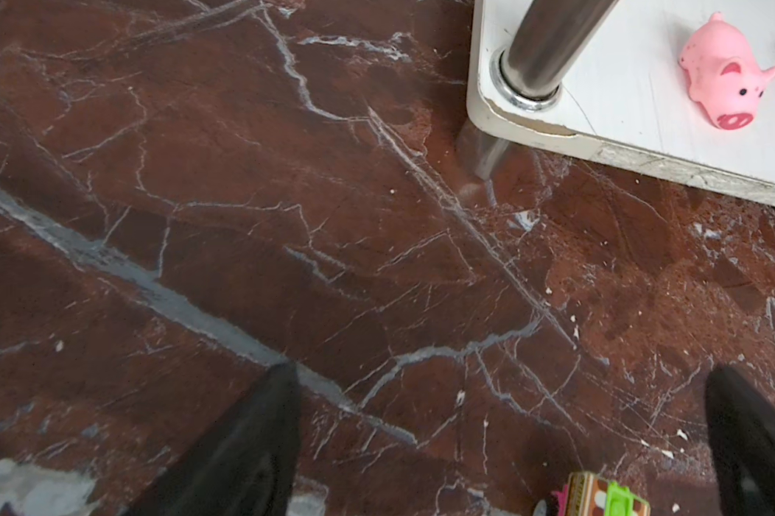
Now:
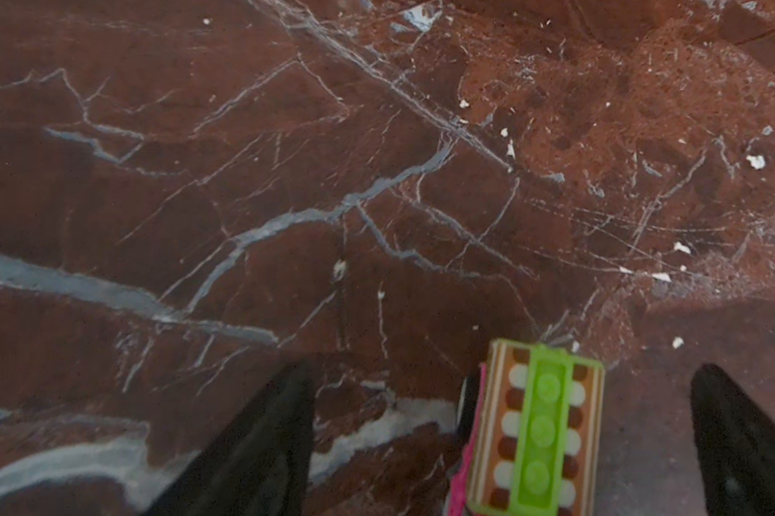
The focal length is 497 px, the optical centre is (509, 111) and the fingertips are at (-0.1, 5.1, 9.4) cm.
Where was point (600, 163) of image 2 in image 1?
[632, 356]
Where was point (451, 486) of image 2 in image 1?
out of view
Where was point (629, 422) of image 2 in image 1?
out of view
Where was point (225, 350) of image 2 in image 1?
[382, 442]
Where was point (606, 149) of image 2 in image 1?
[637, 347]
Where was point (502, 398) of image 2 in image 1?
[590, 511]
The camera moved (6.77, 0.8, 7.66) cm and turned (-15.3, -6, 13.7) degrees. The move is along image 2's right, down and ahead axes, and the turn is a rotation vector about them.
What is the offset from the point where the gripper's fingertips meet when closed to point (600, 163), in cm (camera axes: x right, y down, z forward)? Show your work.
In image 1: (632, 356)
Lens distortion: small
Without the rotation = (632, 356) rotated by (15.3, 6, -13.7) degrees = (714, 175)
Shift in x = 714 − 600 = 114 px
Pixels from centre = 714 − 509 = 205 px
Depth = (focal length × move right − pixels from centre × move ahead) ÷ shift = (497 × 6.77 − 205 × 7.66) ÷ 114 = (3364.69 − 1570.3) ÷ 114 = 1794.39 ÷ 114 = 15.7 cm
Right of the camera = (x − centre x) × depth ÷ focal length = (600 − 509) × 15.7 ÷ 497 = 2.9 cm
Down from the camera = (y − centre y) × depth ÷ focal length = (163 − 111) × 15.7 ÷ 497 = 1.6 cm
Offset = (right, down, depth) − fingertips = (2.9, 1.6, 15.7) − (-0.1, 5.1, 9.4) = (3.0, -3.5, 6.3) cm
Is that point where the fingertips would close? no
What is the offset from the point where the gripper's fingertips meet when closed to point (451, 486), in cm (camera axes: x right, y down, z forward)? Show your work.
In image 1: out of view, so can't triangulate
Estimated depth ≈ 11.5 cm
Right of the camera ≈ -1.3 cm
Down from the camera ≈ 8.1 cm
Offset = (right, down, depth) − fingertips = (-1.3, 8.1, 11.5) − (-0.1, 5.1, 9.4) = (-1.2, 3.0, 2.1) cm
Is that point where the fingertips would close? no
